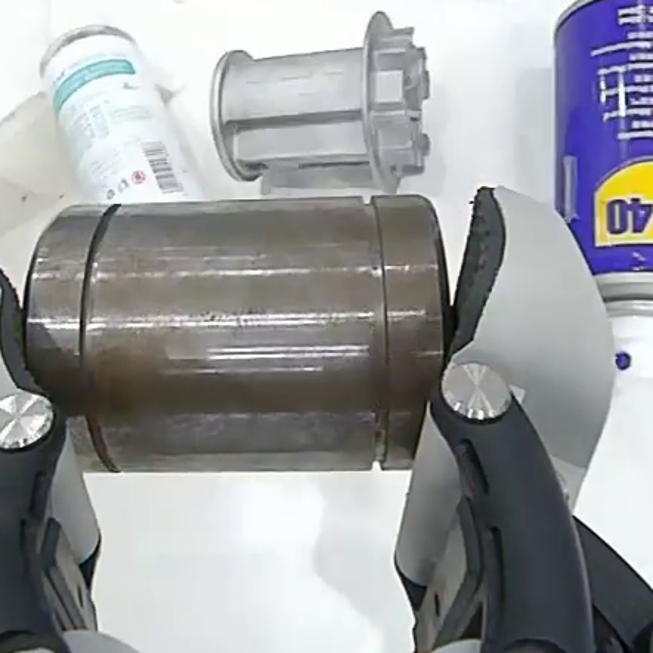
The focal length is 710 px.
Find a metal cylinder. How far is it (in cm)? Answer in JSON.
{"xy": [244, 330], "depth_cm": 10.8}
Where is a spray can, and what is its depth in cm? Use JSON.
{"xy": [126, 146], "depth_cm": 24.3}
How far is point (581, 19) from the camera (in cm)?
21.2
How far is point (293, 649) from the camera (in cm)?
20.8
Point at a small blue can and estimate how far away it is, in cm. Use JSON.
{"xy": [637, 173], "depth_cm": 18.5}
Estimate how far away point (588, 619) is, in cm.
6.6
